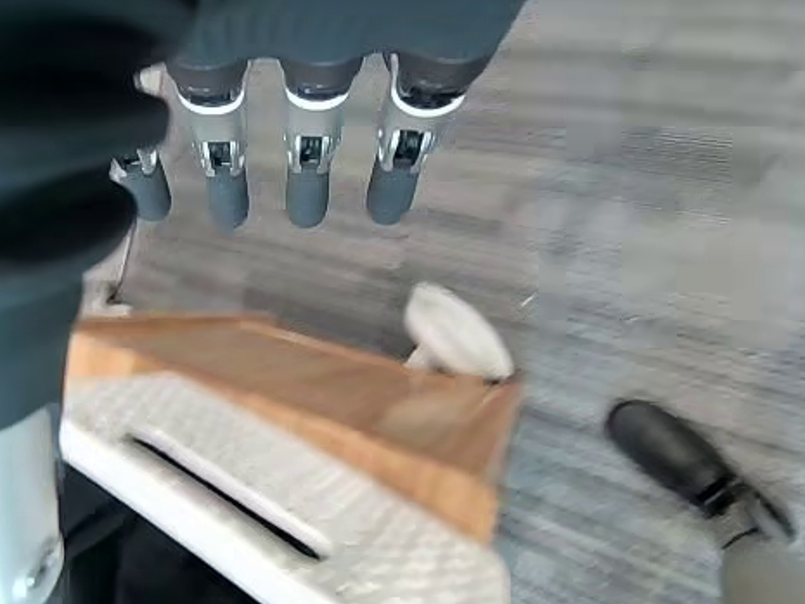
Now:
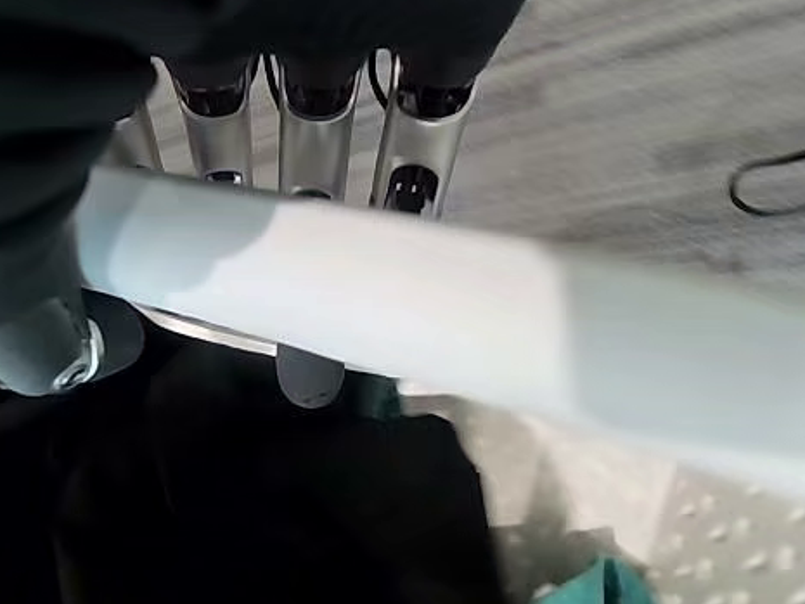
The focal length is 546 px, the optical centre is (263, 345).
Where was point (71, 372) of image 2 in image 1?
on the gripper
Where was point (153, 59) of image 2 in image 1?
on the gripper
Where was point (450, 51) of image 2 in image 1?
on the gripper
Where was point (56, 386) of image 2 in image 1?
on the gripper
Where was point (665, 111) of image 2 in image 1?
out of view
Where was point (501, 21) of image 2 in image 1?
on the gripper
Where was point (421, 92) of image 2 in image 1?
on the gripper
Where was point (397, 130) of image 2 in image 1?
on the gripper
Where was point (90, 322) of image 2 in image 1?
on the gripper
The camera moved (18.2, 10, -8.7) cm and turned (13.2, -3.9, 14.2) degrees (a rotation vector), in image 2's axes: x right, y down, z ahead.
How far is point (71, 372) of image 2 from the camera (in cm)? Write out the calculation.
In image 1: it moves with the camera, so can't triangulate
Depth ≈ 9.1 cm
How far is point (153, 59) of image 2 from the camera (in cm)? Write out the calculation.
In image 1: it moves with the camera, so can't triangulate
Depth ≈ 6.1 cm
